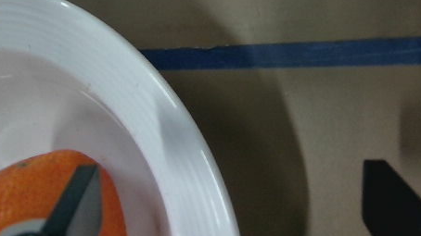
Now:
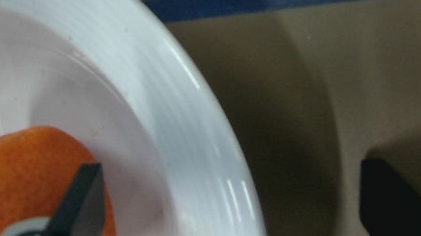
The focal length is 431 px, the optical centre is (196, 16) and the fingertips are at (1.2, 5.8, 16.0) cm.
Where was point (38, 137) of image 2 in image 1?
[70, 160]
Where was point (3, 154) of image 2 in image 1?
[46, 174]
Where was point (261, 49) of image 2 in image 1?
[247, 98]
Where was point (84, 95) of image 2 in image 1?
[97, 126]
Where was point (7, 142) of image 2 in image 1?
[46, 163]
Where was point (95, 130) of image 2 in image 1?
[105, 155]
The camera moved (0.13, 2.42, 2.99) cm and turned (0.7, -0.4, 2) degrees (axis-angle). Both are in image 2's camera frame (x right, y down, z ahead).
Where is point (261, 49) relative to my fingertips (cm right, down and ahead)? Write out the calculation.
Match in image 1: (247, 98)
Lens distortion: small
Without the rotation = (247, 98) rotated by (-0.7, 0.4, -2) degrees = (253, 102)
Disparity in y = 102 - 49 = 53 px
Pixels from centre = 102 - 16 = 86 px
Depth = (focal length * move down - pixels from centre * move ahead) / disparity = (431 * 2.42 - 86 * 2.99) / 53 = (1043.02 - 257.14) / 53 = 785.88 / 53 = 14.8 cm
Right of the camera = (x - centre x) * depth / focal length = (261 - 196) * 14.8 / 431 = 2.2 cm
Down from the camera = (y - centre y) * depth / focal length = (49 - 16) * 14.8 / 431 = 1.1 cm
From the fingertips = (right, down, depth) - fingertips = (2.2, 1.1, 14.8) - (1.2, 5.8, 16.0) = (1.0, -4.7, -1.2) cm
Between the fingers? no
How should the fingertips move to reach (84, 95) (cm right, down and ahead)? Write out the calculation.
Match in image 1: (97, 126)
Lens distortion: small
Without the rotation = (97, 126) rotated by (-0.7, 0.4, -2) degrees = (104, 135)
Disparity in y = 135 - 95 = 40 px
Pixels from centre = 135 - 16 = 119 px
Depth = (focal length * move down - pixels from centre * move ahead) / disparity = (431 * 2.42 - 119 * 2.99) / 40 = (1043.02 - 355.81) / 40 = 687.21 / 40 = 17.2 cm
Right of the camera = (x - centre x) * depth / focal length = (84 - 196) * 17.2 / 431 = -4.5 cm
Down from the camera = (y - centre y) * depth / focal length = (95 - 16) * 17.2 / 431 = 3.2 cm
From the fingertips = (right, down, depth) - fingertips = (-4.5, 3.2, 17.2) - (1.2, 5.8, 16.0) = (-5.7, -2.6, 1.2) cm
Between the fingers? no
